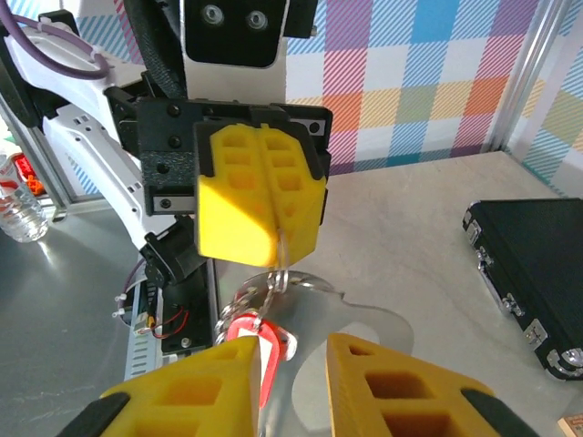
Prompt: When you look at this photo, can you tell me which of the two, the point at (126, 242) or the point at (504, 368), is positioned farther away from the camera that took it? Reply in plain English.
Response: The point at (126, 242) is more distant.

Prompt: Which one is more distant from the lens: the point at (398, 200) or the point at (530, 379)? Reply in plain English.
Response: The point at (398, 200).

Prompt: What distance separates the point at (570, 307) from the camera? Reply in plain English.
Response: I'd estimate 45.8 cm.

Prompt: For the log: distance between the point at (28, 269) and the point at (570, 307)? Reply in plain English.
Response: ~83.3 cm

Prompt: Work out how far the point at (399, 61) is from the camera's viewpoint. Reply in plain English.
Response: Looks like 72.1 cm.

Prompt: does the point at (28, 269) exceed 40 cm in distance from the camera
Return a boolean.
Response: True

